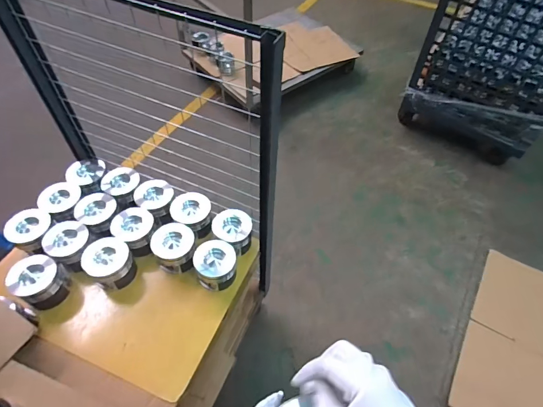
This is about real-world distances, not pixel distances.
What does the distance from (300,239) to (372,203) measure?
1.594ft

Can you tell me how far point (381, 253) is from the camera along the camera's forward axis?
1.60 meters

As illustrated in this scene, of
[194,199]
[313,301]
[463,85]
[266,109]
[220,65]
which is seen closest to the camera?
[266,109]

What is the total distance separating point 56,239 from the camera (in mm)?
975

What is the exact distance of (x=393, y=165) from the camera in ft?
6.53

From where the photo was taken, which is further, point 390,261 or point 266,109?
point 390,261

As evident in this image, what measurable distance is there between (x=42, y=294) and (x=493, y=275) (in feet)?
5.58

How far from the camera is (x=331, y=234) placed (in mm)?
1638

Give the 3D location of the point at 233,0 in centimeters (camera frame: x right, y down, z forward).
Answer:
(-23.6, -126.5, 220.8)

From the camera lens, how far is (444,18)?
1.54m

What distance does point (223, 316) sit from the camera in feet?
3.23

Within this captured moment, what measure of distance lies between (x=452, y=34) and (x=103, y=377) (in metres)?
1.97

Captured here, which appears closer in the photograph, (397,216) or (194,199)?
(194,199)

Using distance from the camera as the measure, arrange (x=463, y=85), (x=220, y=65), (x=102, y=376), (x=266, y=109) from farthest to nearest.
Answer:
(x=220, y=65)
(x=463, y=85)
(x=102, y=376)
(x=266, y=109)

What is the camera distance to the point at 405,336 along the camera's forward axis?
140.4cm

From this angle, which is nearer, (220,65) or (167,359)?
(167,359)

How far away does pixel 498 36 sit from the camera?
5.160 feet

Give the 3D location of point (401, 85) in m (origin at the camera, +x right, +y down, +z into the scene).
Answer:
(0.810, -0.730, 2.148)

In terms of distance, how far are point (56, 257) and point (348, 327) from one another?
1.09m

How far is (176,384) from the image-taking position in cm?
86.9

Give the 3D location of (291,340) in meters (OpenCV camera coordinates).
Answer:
(0.086, 0.577, 1.460)

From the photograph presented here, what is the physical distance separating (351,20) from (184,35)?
48.30 inches

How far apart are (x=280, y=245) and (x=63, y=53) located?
102.6 cm
